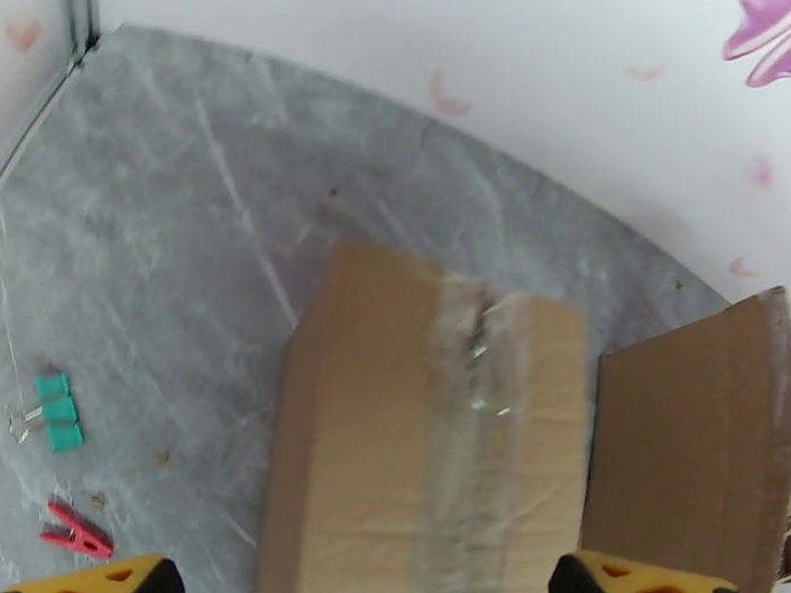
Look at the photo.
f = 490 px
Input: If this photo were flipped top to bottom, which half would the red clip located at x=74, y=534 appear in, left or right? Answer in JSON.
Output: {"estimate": "left"}
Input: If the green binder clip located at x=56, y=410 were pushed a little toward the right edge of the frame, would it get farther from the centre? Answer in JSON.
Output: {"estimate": "no"}
